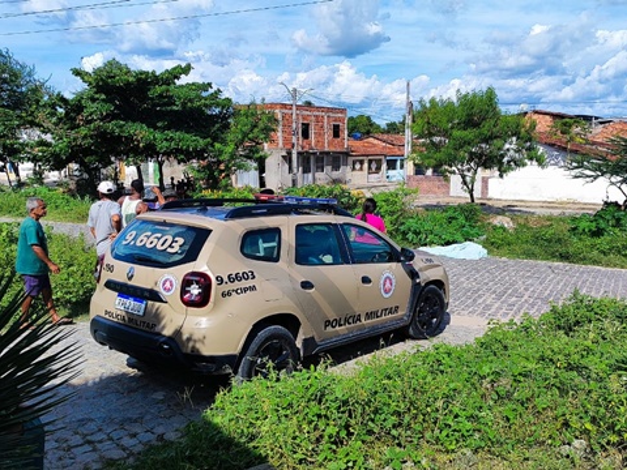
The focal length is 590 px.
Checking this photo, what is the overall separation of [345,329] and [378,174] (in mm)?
53510

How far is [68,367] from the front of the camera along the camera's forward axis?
8.37 ft

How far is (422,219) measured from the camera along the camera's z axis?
630 inches

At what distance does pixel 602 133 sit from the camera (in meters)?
45.4

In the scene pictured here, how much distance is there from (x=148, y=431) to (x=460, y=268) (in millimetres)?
8796

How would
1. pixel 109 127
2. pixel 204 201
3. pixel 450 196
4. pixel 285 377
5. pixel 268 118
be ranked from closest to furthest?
pixel 285 377 → pixel 204 201 → pixel 109 127 → pixel 268 118 → pixel 450 196

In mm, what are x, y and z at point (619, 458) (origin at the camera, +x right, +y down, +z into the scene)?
(2059, 1508, 3834)

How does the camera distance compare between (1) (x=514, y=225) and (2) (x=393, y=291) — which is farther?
(1) (x=514, y=225)

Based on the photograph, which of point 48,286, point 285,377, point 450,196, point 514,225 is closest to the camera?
point 285,377

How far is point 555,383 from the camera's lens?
4.28 metres

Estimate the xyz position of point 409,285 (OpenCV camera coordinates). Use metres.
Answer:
(1.13, 0.59, 6.88)

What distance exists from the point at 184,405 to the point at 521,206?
33596 mm

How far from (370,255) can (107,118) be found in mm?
21221

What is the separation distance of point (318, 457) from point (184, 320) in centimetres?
169

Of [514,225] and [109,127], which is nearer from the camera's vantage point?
[514,225]

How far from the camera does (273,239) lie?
5545mm

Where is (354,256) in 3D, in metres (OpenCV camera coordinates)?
(0.44, 0.23, 6.28)

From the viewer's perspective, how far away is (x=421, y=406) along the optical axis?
4103 millimetres

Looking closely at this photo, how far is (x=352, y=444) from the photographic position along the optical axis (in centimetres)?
384

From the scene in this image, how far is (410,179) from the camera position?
150 ft

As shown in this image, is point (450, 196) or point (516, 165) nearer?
point (516, 165)

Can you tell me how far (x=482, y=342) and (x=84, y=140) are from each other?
2228 centimetres

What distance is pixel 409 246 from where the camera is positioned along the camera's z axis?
1508cm
